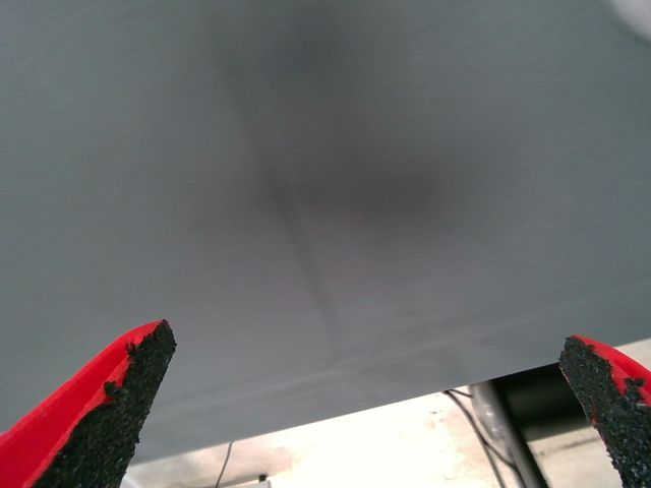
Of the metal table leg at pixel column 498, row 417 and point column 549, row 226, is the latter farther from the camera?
No.
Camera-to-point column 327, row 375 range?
The camera is 25.2 cm from point column 327, row 375.
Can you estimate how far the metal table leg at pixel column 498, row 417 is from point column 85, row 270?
It comes to 52.6 cm.
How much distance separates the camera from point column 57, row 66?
Maybe 14.2 cm.
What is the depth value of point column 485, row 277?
Somewhere near 22.0 cm.
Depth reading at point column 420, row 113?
16.5 cm or so.
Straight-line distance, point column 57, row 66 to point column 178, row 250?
Approximately 8.6 cm.
